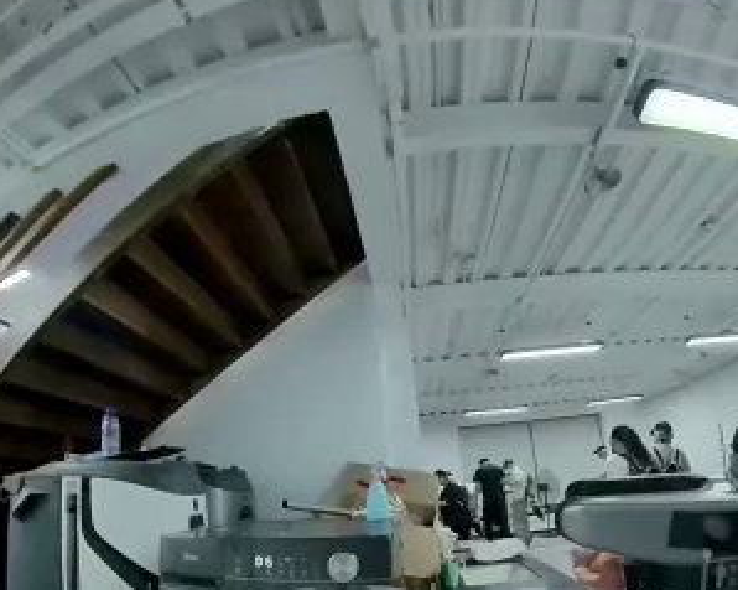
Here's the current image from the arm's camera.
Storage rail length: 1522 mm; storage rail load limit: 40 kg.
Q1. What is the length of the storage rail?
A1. 1522 mm

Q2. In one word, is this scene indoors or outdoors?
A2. Indoors

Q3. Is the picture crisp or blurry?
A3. It is rather blurry, with little fine detail in the people and objects farther away.

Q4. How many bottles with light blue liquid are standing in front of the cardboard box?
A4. There is one.

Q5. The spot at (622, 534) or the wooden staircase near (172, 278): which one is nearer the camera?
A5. The closer one is the spot at (622, 534).

